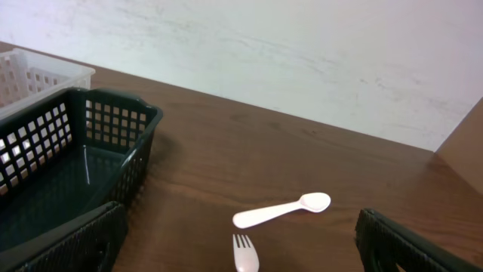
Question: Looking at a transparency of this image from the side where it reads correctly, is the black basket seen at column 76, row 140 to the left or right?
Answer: Left.

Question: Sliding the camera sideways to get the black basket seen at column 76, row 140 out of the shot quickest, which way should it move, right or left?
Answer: Right.

